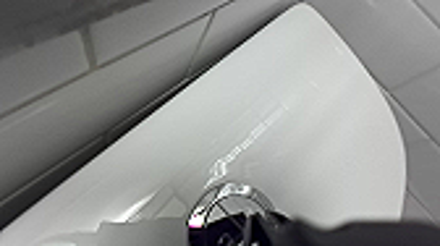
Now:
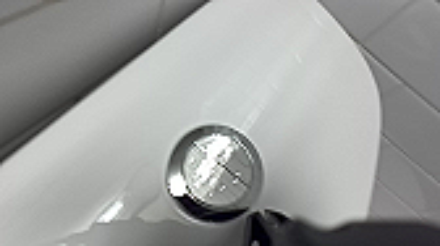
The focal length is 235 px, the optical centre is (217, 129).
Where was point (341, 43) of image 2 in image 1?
[372, 96]
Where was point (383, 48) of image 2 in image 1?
[413, 100]
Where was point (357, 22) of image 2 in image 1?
[389, 70]
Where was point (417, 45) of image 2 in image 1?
out of view
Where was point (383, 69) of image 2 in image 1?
[411, 120]
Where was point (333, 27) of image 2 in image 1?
[365, 78]
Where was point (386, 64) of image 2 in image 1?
[414, 115]
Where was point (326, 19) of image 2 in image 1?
[358, 69]
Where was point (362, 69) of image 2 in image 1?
[390, 126]
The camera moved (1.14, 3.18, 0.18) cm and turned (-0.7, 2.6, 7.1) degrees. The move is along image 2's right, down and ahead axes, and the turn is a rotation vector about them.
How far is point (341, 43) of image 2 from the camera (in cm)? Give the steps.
Match in image 1: (372, 96)
Lens distortion: small
Without the rotation = (372, 96) rotated by (0.7, -2.6, -7.1) degrees = (352, 76)
Parallax in y = 76 - 43 = 33 px
Pixels from centre = 76 - 129 = -53 px
Depth = (focal length × move down - pixels from centre × move ahead) / parallax = (235 × 3.18 - (-53) × 0.18) / 33 = (747.3 - (-9.54)) / 33 = 756.84 / 33 = 22.9 cm
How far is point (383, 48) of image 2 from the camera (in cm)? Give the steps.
Match in image 1: (413, 100)
Lens distortion: small
Without the rotation = (413, 100) rotated by (0.7, -2.6, -7.1) degrees = (391, 76)
Parallax in y = 76 - 48 = 28 px
Pixels from centre = 76 - 129 = -53 px
Depth = (focal length × move down - pixels from centre × move ahead) / parallax = (235 × 3.18 - (-53) × 0.18) / 28 = (747.3 - (-9.54)) / 28 = 756.84 / 28 = 27.0 cm
